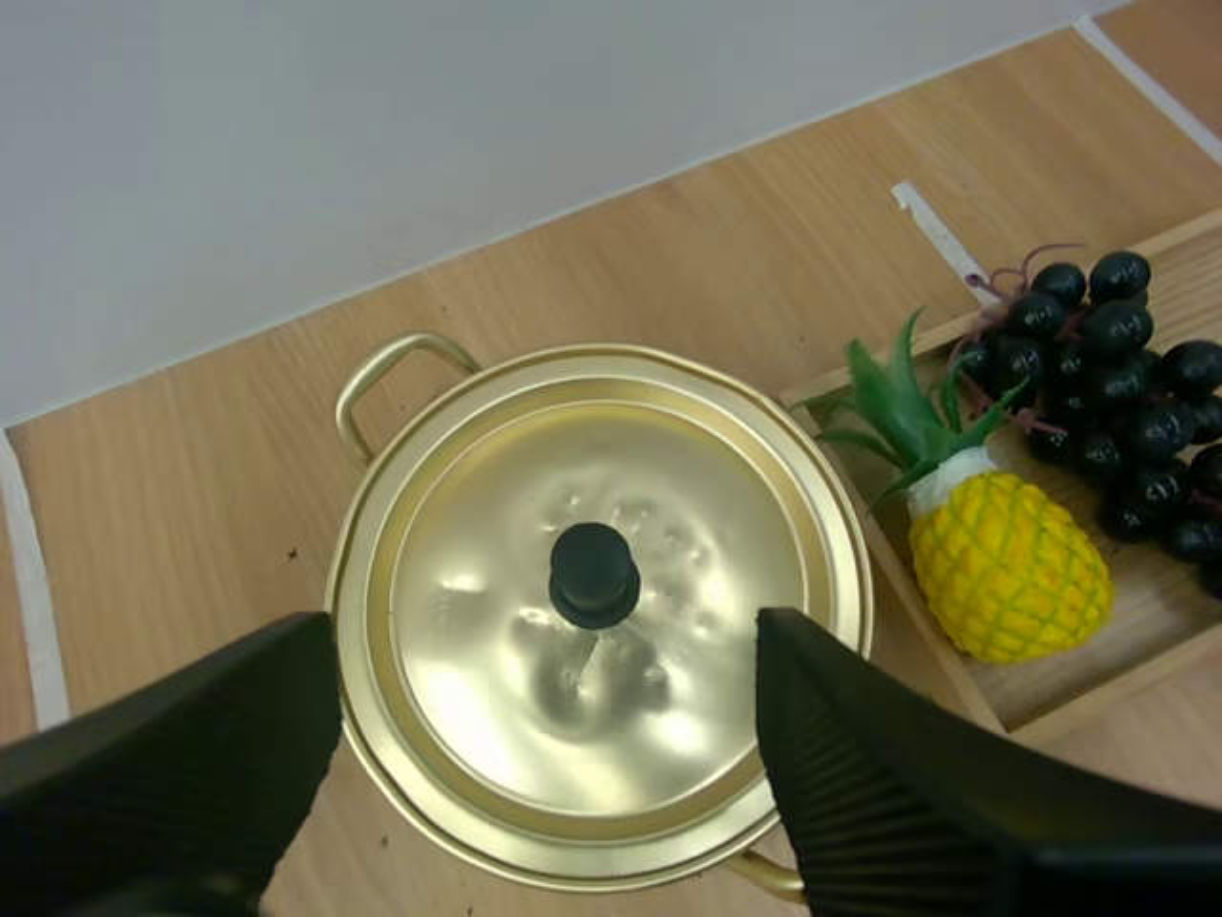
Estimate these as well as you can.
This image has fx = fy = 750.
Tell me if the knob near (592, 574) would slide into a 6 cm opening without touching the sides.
Yes
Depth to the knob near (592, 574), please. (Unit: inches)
8.2 in
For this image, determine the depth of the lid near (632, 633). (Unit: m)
0.224 m
